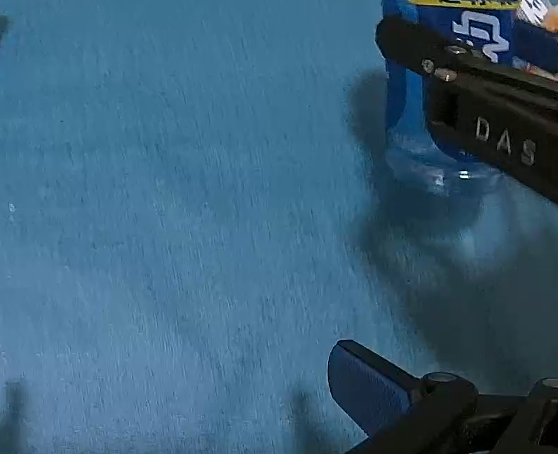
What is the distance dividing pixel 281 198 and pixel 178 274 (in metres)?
0.059

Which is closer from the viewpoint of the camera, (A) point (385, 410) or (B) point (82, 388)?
(A) point (385, 410)

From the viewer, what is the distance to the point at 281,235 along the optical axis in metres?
0.228

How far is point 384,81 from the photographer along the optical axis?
286mm

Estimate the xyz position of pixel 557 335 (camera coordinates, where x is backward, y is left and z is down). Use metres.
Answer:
(-0.253, -0.156, 0.057)

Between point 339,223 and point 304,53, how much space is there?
0.333ft

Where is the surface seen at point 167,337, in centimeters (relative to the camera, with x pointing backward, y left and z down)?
(-19.5, 4.2, 4.3)

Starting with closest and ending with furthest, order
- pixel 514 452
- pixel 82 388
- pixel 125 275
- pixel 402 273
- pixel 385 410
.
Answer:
pixel 514 452, pixel 385 410, pixel 82 388, pixel 125 275, pixel 402 273

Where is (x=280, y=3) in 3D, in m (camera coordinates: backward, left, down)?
(-0.291, -0.006, -0.132)

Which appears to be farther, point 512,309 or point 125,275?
point 512,309

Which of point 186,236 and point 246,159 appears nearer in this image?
point 186,236

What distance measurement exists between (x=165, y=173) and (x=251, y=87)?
6.8 cm

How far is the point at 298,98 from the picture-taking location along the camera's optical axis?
0.861ft

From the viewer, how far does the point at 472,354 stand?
0.762ft

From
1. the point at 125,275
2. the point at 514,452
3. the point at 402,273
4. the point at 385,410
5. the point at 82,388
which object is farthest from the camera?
the point at 402,273

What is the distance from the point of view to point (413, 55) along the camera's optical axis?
0.171 meters

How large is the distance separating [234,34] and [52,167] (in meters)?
0.124

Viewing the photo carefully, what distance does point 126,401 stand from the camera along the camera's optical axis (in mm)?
180

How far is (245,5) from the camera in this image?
28.2 cm

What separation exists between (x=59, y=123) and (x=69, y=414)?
12.8 centimetres

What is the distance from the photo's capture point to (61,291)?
0.620 feet

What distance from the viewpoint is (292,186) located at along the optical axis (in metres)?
0.239

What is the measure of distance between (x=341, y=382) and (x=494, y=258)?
0.517 ft
